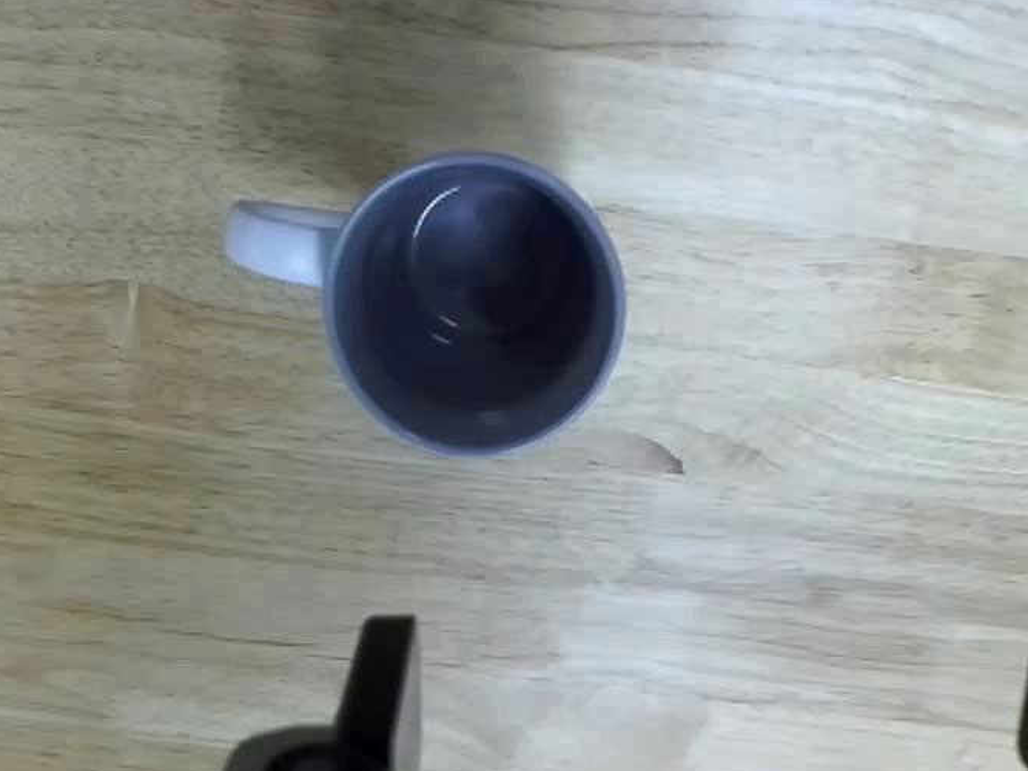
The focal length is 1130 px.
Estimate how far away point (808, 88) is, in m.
0.413
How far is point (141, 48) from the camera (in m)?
0.408
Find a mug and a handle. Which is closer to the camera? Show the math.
Mug: pixel (466, 269), depth ≈ 43.3 cm
Handle: pixel (281, 238), depth ≈ 32.9 cm
Compare the depths: 32.9 < 43.3
Closer to the camera: handle
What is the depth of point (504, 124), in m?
0.417
